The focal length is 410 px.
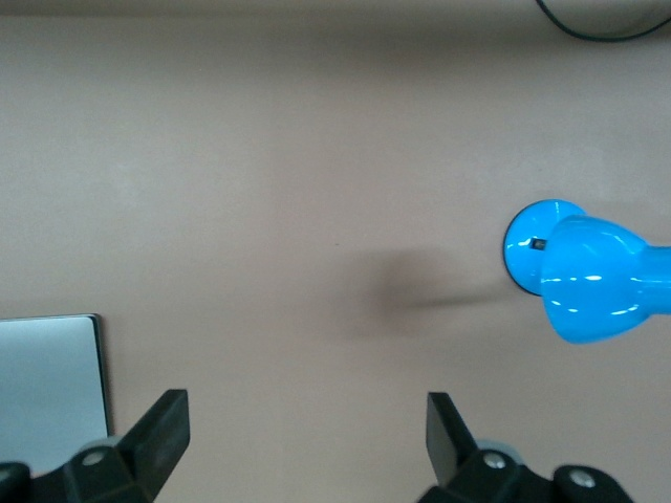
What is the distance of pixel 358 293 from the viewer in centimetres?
57.7

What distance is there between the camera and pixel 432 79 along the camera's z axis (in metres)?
0.567

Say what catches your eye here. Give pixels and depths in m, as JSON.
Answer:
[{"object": "laptop", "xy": [47, 378], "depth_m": 0.539}]

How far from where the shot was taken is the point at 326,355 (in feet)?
1.897

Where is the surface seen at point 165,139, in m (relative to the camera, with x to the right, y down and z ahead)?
(-0.232, -0.152, 0.542)

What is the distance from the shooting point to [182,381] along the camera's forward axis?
56.3 centimetres

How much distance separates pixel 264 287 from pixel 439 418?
45.7cm

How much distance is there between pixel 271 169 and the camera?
0.556 m

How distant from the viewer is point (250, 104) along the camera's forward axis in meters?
0.549

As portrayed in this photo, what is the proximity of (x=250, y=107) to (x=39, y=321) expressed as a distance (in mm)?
401

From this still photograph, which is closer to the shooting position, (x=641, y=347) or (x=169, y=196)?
(x=169, y=196)

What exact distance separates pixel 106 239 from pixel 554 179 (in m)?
0.637

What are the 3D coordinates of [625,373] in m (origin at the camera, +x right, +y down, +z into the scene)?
(0.443, 0.186, 0.619)

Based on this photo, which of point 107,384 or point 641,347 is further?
point 641,347

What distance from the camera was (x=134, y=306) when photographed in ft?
1.810

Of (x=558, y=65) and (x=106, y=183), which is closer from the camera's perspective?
(x=106, y=183)

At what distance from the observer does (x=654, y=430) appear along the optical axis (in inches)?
24.75

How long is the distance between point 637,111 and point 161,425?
73.2cm
